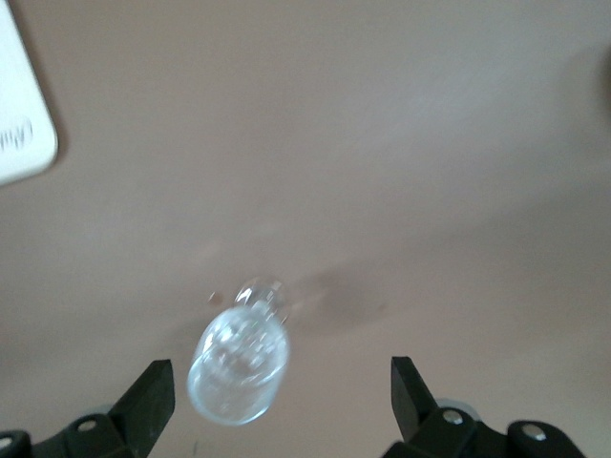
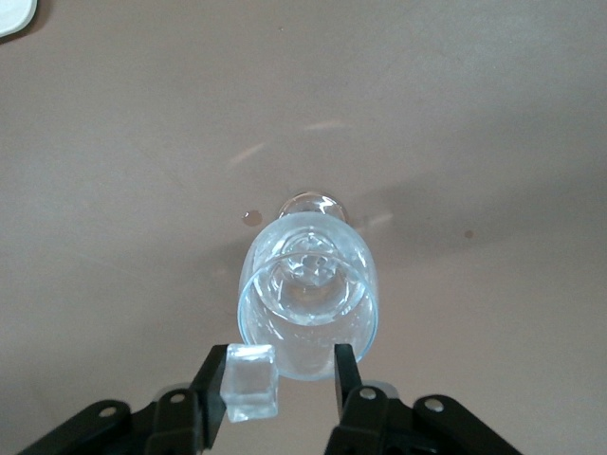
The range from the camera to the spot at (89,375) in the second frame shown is 0.397 m.
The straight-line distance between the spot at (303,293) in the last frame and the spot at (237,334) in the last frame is 0.214 m.
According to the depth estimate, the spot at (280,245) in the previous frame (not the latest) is 0.453 m from the camera.
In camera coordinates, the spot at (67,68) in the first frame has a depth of 0.431 m.
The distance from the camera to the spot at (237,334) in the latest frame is 0.381 m.
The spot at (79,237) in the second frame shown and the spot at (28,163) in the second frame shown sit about 0.083 m from each other.
